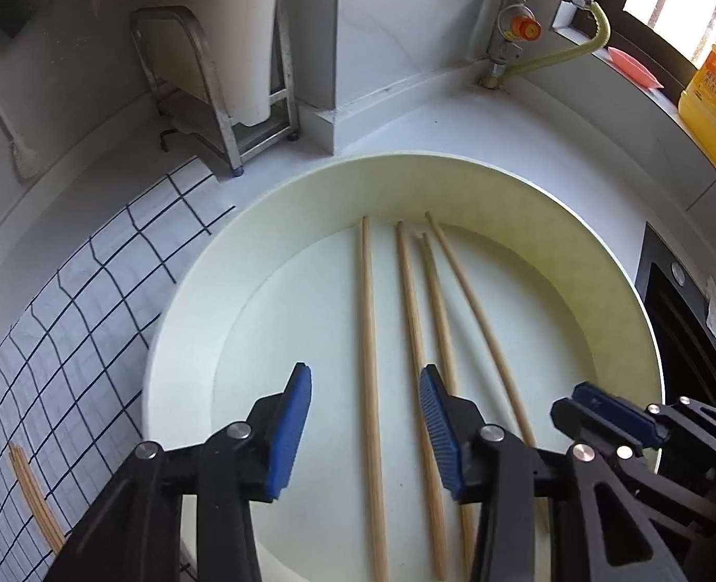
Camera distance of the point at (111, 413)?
175 millimeters.
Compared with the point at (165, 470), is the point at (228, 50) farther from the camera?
Yes.
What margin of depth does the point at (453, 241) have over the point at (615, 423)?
115 millimeters.
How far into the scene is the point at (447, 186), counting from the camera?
200 millimeters.
